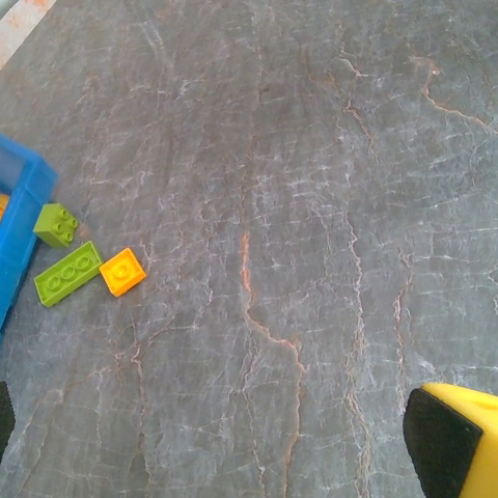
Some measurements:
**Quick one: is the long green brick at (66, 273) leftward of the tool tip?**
yes

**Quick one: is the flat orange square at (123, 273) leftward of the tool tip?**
yes

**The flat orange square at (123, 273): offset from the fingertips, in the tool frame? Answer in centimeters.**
left by 7.3 centimeters, down by 9.9 centimeters, forward by 23.7 centimeters

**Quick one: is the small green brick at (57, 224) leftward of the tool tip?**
yes

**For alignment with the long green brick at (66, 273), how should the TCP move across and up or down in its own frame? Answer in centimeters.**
left by 13.0 centimeters, down by 10.9 centimeters

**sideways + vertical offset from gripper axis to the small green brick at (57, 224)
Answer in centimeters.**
left by 14.3 centimeters, down by 7.3 centimeters

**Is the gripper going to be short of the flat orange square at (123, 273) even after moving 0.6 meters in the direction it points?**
no

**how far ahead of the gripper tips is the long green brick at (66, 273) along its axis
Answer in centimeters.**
25.4 centimeters

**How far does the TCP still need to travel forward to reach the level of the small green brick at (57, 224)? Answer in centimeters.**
28.4 centimeters

